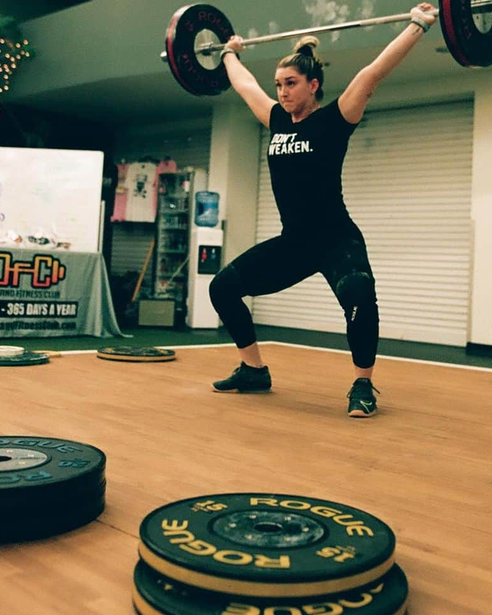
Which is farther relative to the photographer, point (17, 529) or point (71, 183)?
point (71, 183)

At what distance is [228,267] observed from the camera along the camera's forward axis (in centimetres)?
275

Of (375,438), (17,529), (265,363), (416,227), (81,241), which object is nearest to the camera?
(17,529)

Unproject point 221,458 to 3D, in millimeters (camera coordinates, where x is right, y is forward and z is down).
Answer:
(-62, 1814, 383)

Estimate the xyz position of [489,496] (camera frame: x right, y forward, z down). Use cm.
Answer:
(55, 159, 43)

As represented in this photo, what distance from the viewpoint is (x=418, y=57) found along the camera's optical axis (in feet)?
18.0

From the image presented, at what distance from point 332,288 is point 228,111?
5.50 meters

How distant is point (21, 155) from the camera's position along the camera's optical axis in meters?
5.26

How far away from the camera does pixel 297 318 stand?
25.1ft

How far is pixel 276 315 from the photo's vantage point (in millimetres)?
7864

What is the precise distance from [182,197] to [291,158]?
5.13m

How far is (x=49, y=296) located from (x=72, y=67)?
332cm

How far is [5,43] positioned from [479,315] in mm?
5777

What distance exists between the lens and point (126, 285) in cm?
801

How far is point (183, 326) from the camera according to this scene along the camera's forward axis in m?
6.92

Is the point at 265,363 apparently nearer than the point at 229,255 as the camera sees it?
Yes

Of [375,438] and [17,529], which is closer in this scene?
[17,529]

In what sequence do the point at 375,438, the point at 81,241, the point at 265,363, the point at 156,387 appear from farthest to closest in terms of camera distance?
the point at 81,241
the point at 265,363
the point at 156,387
the point at 375,438

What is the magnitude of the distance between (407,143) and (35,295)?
3878mm

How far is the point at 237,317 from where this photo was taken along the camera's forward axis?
9.16 feet

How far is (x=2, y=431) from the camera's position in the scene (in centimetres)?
199

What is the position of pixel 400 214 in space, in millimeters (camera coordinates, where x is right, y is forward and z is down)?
(1525, 6797, -918)

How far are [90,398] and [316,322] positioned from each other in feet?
16.7
